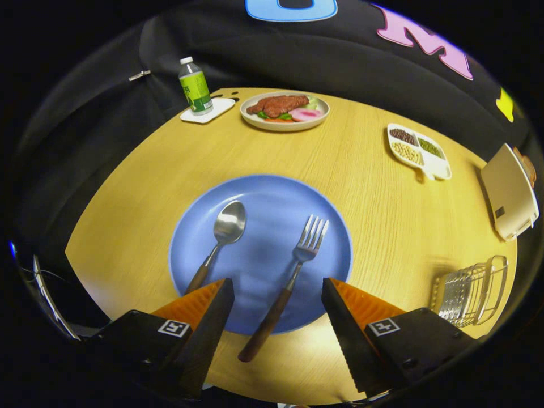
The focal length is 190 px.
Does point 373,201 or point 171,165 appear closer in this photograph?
point 373,201

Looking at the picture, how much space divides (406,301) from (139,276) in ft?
1.20

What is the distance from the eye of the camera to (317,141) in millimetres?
329

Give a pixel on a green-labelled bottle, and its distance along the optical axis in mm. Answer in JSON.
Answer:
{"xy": [195, 86], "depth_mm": 357}

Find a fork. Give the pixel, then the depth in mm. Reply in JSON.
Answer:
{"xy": [305, 251], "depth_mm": 199}

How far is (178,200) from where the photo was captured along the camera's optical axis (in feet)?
0.89

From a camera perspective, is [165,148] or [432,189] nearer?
[432,189]

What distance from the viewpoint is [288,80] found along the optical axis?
513 millimetres

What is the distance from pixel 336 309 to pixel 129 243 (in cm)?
30.9

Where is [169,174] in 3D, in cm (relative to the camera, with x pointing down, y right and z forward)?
(-6.5, -19.5, 31.0)

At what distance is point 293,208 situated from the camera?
0.765 feet

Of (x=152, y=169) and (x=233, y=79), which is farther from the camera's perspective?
(x=233, y=79)

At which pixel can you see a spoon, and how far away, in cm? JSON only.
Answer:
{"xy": [222, 235], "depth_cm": 21.8}

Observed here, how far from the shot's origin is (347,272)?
0.16 m

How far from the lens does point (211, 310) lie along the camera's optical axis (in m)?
0.09

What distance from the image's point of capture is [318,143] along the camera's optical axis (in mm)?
326

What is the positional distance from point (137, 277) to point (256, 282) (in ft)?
0.61

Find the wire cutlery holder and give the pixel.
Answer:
(471,292)

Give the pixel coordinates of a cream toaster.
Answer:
(509, 190)

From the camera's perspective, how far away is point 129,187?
12.15 inches

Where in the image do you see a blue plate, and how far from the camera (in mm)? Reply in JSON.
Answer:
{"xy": [276, 192], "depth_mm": 248}

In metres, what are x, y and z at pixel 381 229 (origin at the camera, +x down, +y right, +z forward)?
(0.038, 0.143, 0.212)

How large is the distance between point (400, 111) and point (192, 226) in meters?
0.70
